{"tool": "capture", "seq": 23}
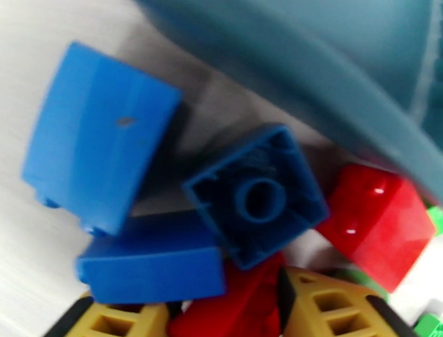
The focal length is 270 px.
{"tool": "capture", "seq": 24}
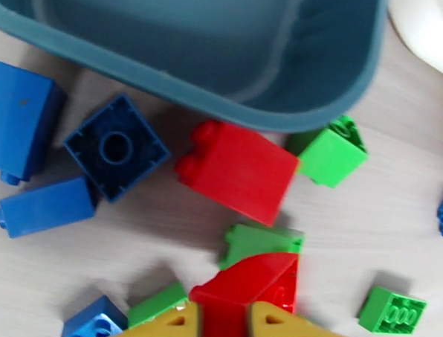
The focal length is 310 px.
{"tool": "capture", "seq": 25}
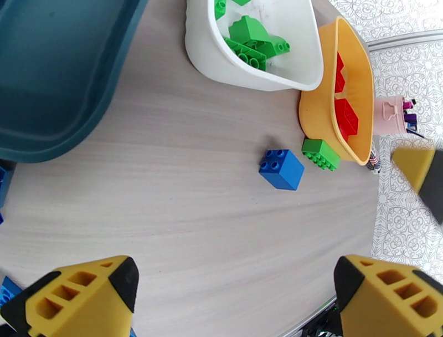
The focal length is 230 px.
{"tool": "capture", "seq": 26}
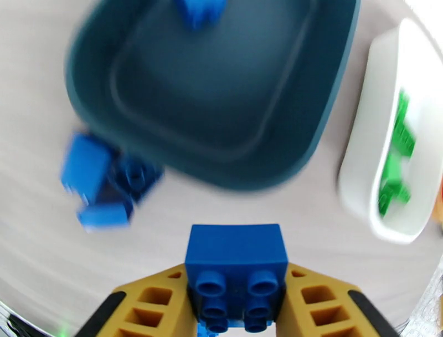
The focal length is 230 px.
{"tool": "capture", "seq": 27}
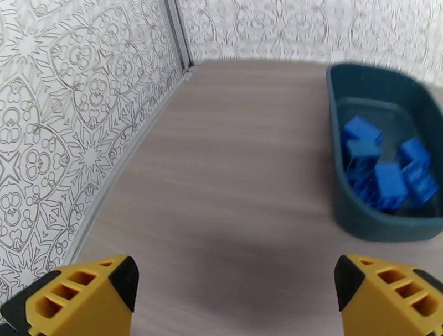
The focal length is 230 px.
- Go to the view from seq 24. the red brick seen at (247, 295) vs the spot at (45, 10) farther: spot at (45, 10)
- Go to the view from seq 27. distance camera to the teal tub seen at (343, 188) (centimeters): 16
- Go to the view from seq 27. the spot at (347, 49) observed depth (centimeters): 39
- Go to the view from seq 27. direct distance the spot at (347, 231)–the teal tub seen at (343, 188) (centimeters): 6
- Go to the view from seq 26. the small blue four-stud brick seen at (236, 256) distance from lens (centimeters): 6
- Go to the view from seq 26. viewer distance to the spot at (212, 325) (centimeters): 7
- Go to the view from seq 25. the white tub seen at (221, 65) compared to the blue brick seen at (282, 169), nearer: white tub
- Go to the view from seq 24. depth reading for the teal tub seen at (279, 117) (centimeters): 9
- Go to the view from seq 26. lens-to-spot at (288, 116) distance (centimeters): 18
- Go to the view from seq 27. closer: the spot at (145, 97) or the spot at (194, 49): spot at (145, 97)
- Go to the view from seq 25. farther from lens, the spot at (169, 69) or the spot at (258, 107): spot at (258, 107)
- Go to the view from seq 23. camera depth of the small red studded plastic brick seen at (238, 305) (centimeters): 7
